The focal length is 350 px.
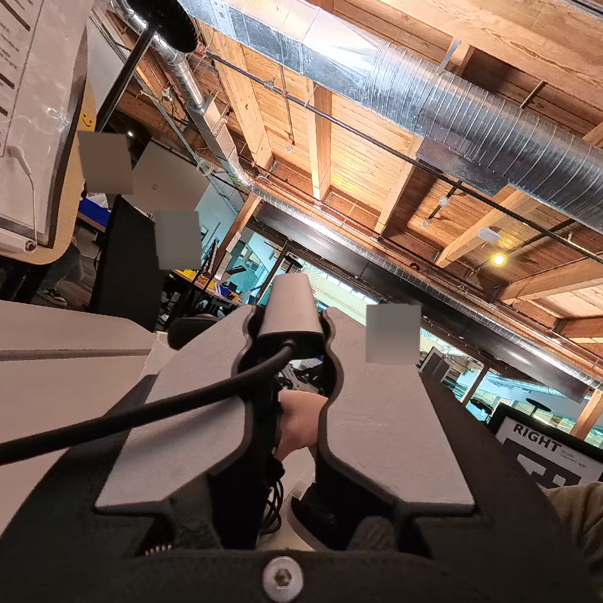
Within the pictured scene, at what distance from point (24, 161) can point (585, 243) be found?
519.7 centimetres

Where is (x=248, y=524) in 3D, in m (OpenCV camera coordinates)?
(-0.052, 0.216, 0.317)

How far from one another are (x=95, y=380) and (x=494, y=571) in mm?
542

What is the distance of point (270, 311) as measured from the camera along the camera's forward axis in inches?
4.77

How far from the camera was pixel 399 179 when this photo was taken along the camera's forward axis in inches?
177.96

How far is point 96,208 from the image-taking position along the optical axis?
2332 mm

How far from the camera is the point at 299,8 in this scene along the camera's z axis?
2631 mm

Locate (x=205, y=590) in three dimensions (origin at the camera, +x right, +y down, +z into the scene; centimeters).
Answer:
(-1.3, 4.0, 4.5)

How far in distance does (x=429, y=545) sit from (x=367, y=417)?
28 mm

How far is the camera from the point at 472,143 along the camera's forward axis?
8.326 ft

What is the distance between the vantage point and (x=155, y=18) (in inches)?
73.51

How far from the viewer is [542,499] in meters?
0.061

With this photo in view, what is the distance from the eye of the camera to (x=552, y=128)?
236.2cm

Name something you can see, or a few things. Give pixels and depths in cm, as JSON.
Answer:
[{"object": "grey hub", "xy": [290, 308], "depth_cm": 12.0}, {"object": "framed marker sign", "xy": [546, 455], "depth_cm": 75.6}]

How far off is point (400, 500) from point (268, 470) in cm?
23.3
